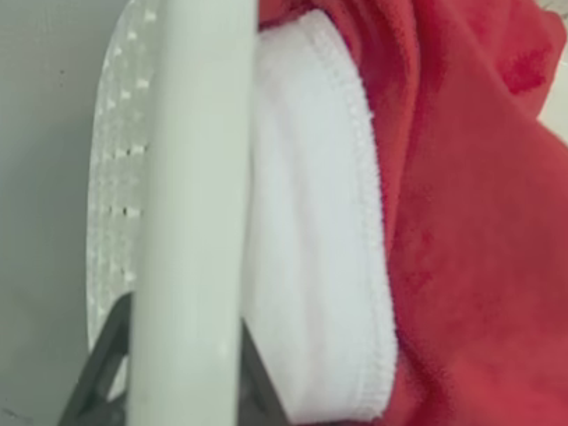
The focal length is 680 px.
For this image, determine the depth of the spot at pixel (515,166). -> 14.2 cm
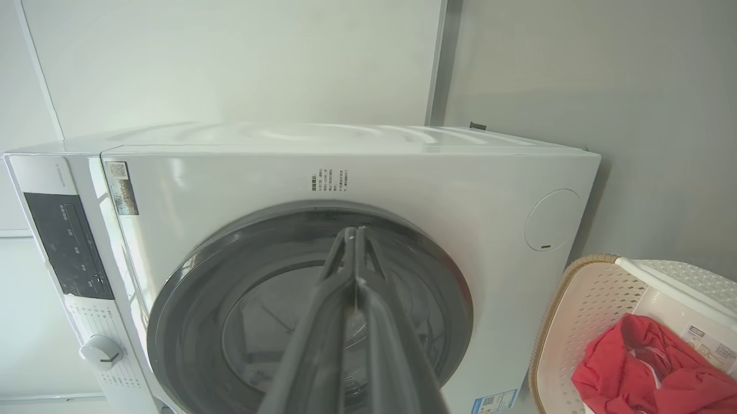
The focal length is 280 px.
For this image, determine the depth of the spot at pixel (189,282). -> 36.4 cm
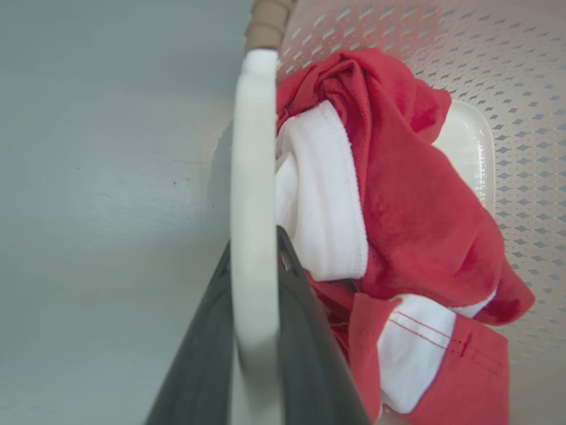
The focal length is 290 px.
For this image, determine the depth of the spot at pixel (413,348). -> 13.4 cm
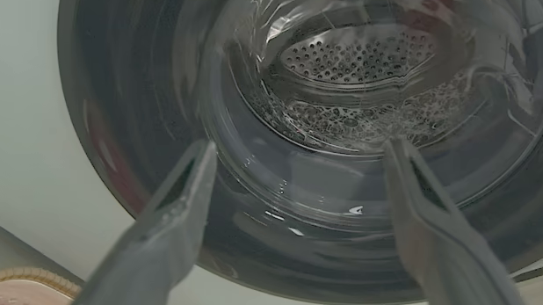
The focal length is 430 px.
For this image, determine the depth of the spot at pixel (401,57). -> 35.4 cm
